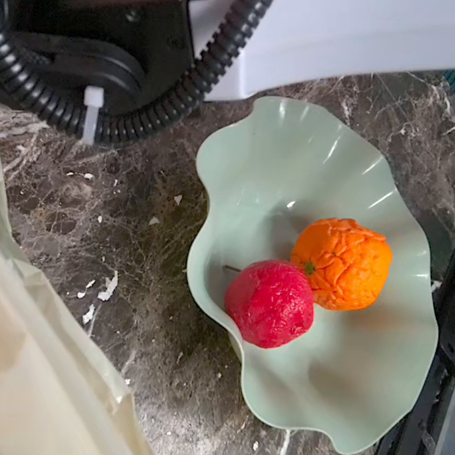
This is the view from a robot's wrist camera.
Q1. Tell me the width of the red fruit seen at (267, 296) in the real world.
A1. 5.3 centimeters

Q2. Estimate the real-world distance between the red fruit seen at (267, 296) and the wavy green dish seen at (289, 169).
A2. 11.9 centimeters

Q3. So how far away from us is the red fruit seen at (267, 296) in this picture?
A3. 27.8 centimeters

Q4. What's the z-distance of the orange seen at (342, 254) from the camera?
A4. 31.2 centimeters

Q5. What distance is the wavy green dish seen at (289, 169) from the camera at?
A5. 35.3 centimeters

